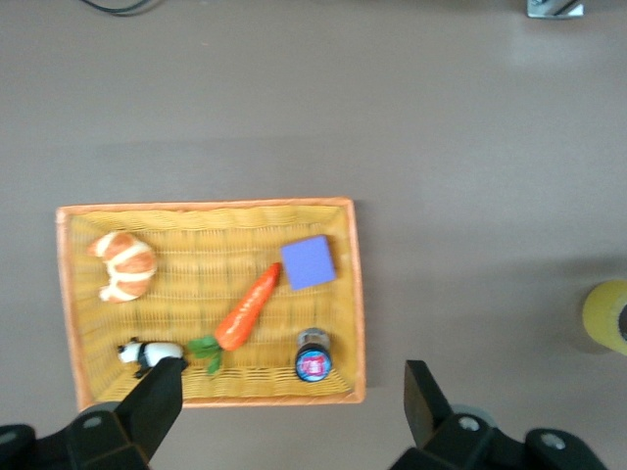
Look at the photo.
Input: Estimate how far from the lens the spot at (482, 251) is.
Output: The distance from the camera to the spot at (482, 251) comes out to 22.8 inches.
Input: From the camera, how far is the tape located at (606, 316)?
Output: The tape located at (606, 316) is at a depth of 21.2 inches.
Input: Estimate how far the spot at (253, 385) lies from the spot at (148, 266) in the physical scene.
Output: The real-world distance between the spot at (148, 266) and the spot at (253, 385) is approximately 8.8 inches.
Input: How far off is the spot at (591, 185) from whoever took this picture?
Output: The spot at (591, 185) appears at a camera distance of 22.7 inches.
